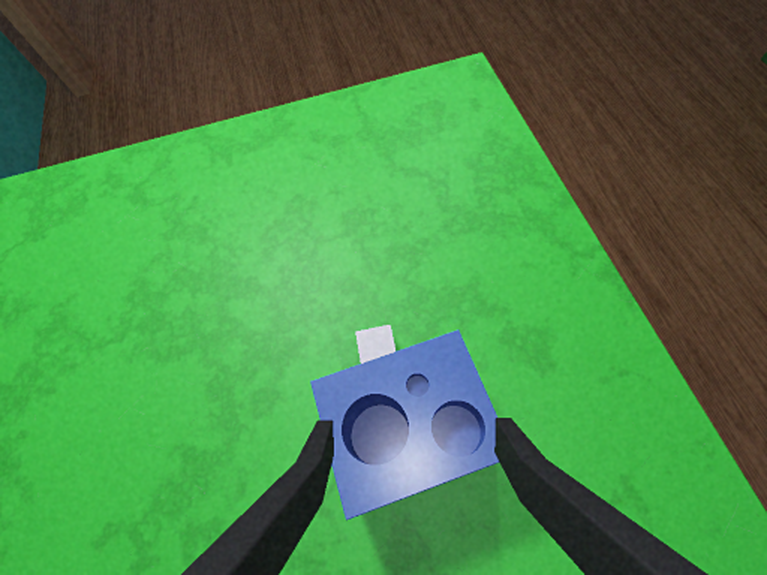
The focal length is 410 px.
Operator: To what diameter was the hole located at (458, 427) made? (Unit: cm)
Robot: 3.0 centimetres
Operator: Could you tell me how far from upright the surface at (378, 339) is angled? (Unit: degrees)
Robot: 90 deg
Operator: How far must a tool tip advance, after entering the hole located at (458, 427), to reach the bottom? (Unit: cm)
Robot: 2.0 centimetres
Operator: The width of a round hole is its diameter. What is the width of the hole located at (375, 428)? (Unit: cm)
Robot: 3.8 centimetres
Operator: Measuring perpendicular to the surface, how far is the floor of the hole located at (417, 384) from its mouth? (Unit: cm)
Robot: 0.6 centimetres
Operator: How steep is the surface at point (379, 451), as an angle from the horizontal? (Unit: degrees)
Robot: 0 deg
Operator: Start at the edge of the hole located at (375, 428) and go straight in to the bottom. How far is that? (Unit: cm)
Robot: 4.1 centimetres
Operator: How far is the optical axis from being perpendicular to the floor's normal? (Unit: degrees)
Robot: 65 deg
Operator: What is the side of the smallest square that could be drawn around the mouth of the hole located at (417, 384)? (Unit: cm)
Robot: 1.4 centimetres
